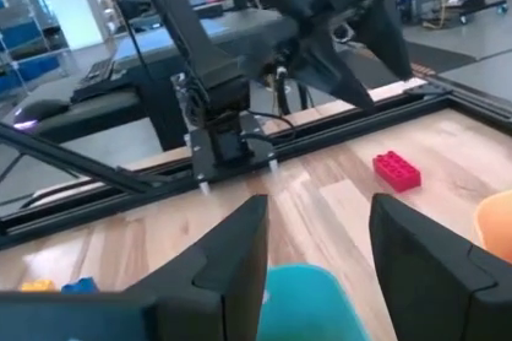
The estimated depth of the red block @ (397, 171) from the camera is 19 in.
